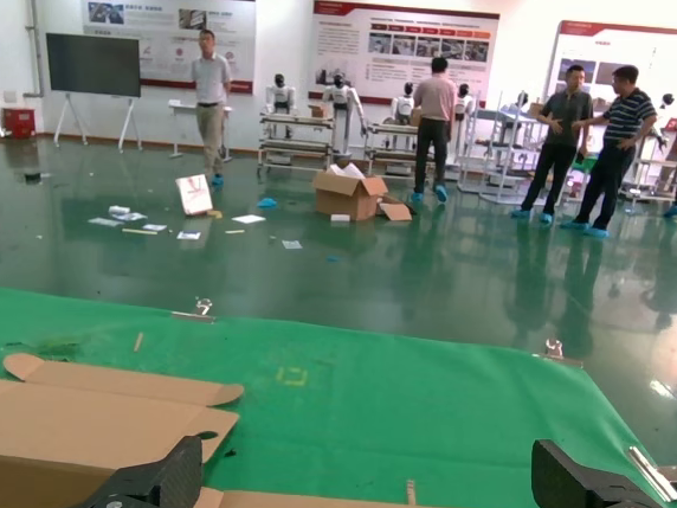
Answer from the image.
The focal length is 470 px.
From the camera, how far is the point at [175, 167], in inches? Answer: 231.6 in
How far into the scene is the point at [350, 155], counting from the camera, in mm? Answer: 6029 mm
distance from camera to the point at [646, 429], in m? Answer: 1.649 m
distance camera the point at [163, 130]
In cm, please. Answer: 657.5 cm
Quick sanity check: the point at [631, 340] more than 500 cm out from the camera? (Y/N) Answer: N
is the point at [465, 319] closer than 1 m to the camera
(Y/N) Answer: N
